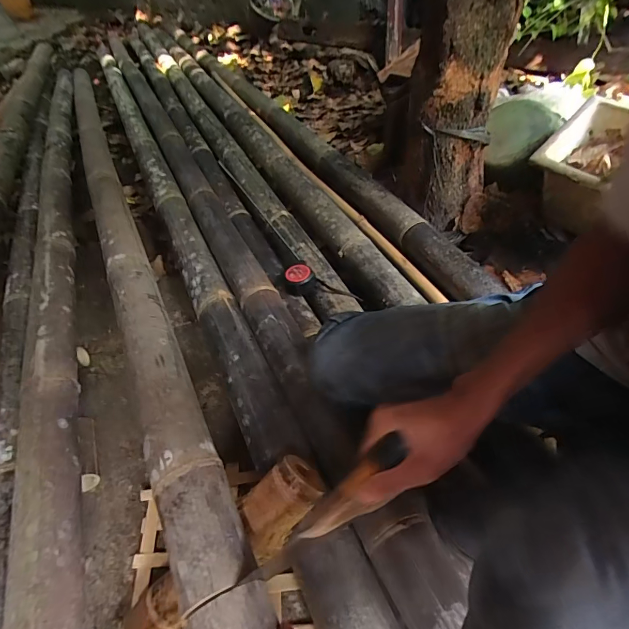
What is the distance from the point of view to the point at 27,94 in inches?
60.53

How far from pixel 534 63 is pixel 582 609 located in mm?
1840

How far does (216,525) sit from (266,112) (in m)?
1.59

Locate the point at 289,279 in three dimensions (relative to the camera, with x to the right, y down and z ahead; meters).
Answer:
(-0.056, -0.080, 0.850)

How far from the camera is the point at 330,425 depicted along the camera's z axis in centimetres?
58.1

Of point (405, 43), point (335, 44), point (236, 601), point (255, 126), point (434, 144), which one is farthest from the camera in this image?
point (335, 44)

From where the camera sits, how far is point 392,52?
5.473 ft

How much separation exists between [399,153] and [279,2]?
1.67 meters

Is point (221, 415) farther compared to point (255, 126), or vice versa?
point (255, 126)

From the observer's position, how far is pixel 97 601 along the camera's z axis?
57.5 centimetres

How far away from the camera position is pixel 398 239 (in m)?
1.01

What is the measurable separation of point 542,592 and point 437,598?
0.30 m

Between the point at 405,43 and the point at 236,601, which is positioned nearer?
the point at 236,601

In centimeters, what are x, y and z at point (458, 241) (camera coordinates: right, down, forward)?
(41.2, -21.0, 107.9)

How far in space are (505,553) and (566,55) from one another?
1.77 meters

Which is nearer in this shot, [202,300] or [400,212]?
[202,300]

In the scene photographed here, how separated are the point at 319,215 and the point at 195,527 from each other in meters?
0.79

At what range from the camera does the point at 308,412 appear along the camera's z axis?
23.75 inches

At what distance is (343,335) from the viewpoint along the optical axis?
21.80 inches

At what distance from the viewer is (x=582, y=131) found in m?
0.90

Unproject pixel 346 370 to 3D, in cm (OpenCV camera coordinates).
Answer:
(4.6, 8.1, 53.9)

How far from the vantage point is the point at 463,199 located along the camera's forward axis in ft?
3.34

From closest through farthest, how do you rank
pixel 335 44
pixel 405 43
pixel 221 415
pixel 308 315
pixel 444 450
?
1. pixel 444 450
2. pixel 221 415
3. pixel 308 315
4. pixel 405 43
5. pixel 335 44
